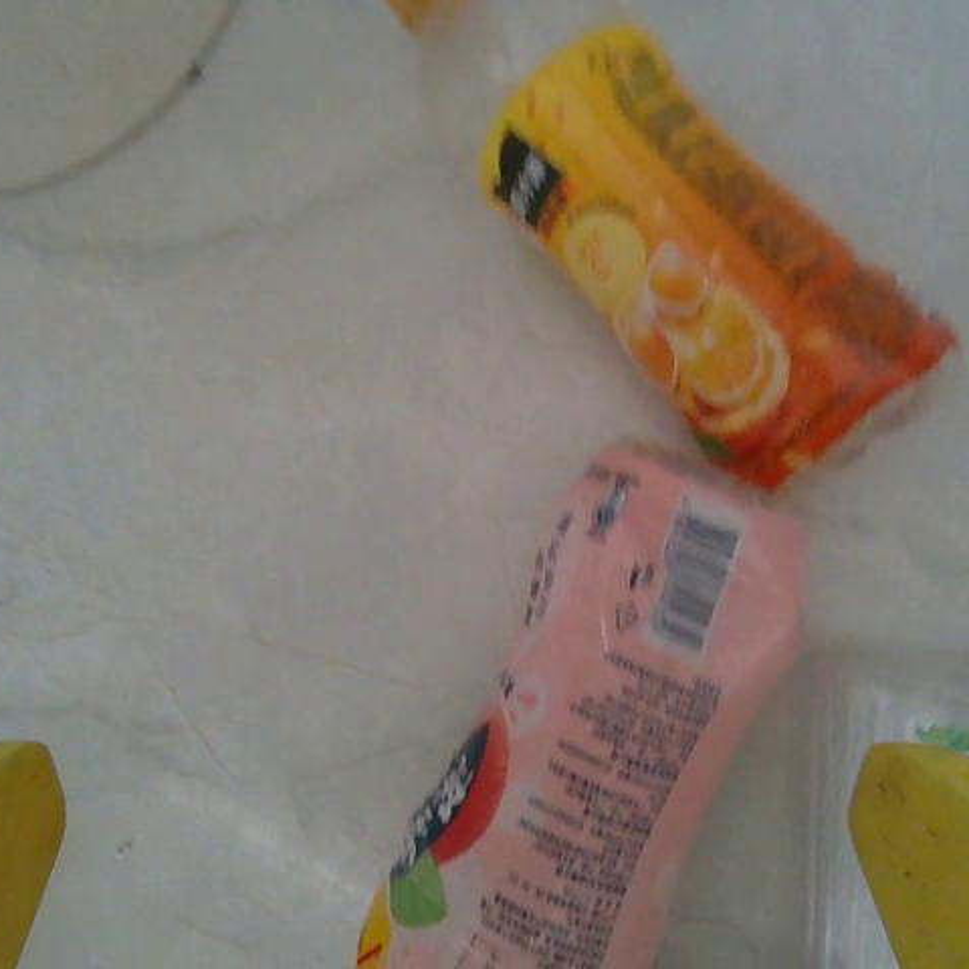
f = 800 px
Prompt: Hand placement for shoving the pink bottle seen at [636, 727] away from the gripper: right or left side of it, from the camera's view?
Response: left

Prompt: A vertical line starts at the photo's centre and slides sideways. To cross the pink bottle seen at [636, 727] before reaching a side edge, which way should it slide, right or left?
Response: right

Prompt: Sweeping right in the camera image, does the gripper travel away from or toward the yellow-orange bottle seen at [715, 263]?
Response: toward

